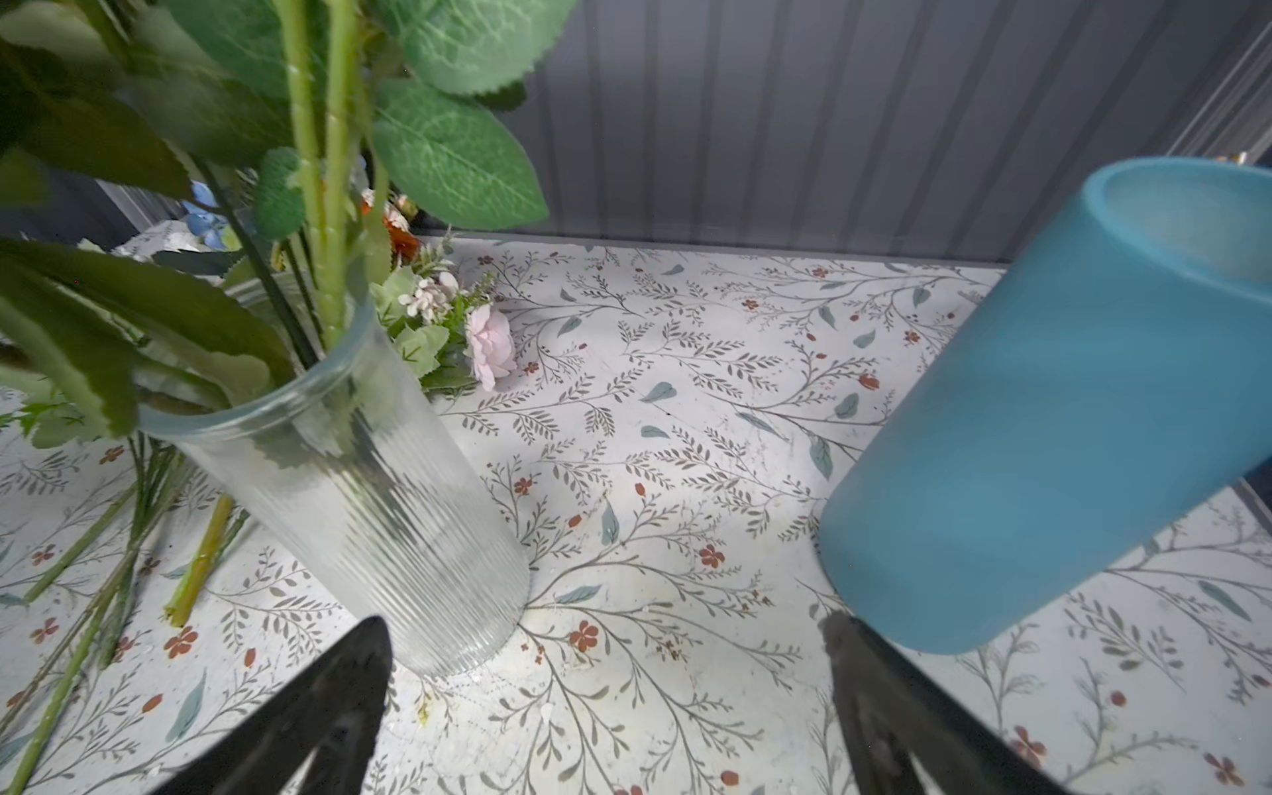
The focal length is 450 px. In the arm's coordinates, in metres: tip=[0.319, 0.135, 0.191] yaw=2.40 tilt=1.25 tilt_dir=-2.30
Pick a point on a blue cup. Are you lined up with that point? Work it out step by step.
Blue cup: at (1088, 409)
Spot straight below the gripper: (633, 773)
Gap right in the image ≈ 0.137 m
Gap up in the image ≈ 0.058 m
Image right, in the arm's axes = (cos(yaw), sin(yaw)) = (cos(2.40), sin(2.40)) = (-0.737, 0.675)
Image up, in the arm's axes = (-sin(yaw), cos(yaw)) = (-0.675, -0.737)
Move = gap right × image right + gap up × image up = 0.137 × (-0.737, 0.675) + 0.058 × (-0.675, -0.737) = (-0.140, 0.050) m
New position = tip + move = (0.319, 0.135) + (-0.140, 0.050) = (0.179, 0.185) m
Length of the move = √((-0.140)² + 0.050²) = 0.149 m
Lined up (within 0.02 m)? 0.149 ≥ 0.02, so no
